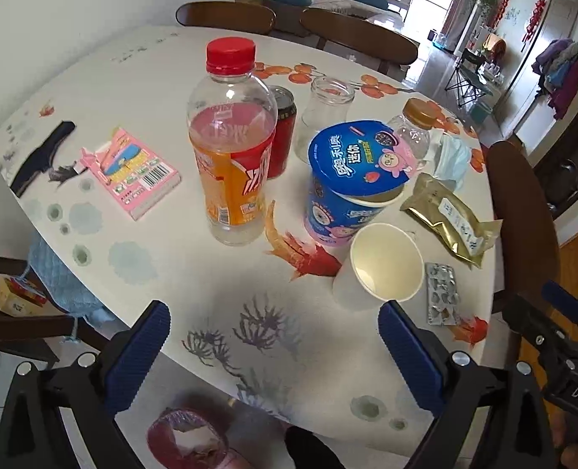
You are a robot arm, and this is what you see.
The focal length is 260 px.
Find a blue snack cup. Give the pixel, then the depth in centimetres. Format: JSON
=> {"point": [351, 183], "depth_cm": 20.4}
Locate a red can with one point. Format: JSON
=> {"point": [283, 130]}
